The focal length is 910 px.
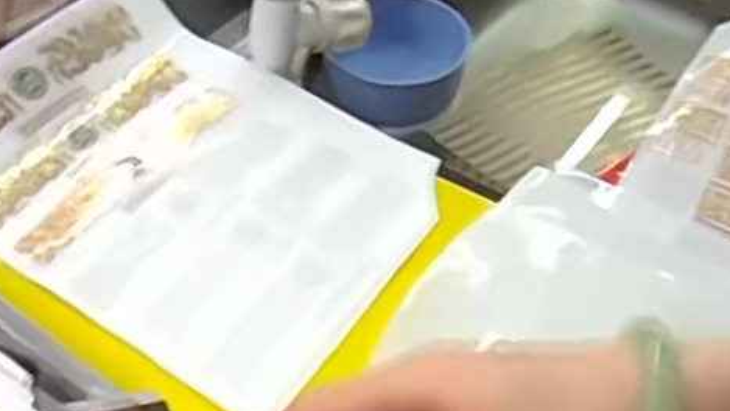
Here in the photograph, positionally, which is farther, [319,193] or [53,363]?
[319,193]

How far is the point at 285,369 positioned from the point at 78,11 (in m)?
0.29

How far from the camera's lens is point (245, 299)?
504mm

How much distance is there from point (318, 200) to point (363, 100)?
140mm

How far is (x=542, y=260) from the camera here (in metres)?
0.53

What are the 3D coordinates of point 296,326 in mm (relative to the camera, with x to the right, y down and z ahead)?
(-38, 66, 497)

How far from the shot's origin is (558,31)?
82.4 cm

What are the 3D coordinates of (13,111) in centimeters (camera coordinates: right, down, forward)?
(-22.2, -5.9, 58.1)

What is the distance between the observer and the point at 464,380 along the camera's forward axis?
1.029 ft

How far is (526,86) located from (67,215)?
0.40 meters

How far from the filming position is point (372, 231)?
52.9 cm

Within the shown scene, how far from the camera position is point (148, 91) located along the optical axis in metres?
0.63

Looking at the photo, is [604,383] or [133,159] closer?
[604,383]

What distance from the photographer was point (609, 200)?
55.6 centimetres

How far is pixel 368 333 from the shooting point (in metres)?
0.50

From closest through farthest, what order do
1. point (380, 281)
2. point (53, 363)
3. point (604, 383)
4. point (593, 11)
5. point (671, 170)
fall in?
point (604, 383) → point (53, 363) → point (380, 281) → point (671, 170) → point (593, 11)

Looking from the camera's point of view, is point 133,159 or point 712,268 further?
point 133,159

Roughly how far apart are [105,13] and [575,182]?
1.081 ft

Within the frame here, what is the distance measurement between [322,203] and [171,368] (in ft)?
0.43

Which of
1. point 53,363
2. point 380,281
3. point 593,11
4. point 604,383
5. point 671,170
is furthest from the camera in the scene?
point 593,11

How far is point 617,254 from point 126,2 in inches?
14.32

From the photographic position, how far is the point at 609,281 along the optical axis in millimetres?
525

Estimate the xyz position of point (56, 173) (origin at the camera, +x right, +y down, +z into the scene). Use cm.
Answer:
(-19.4, -2.0, 57.6)
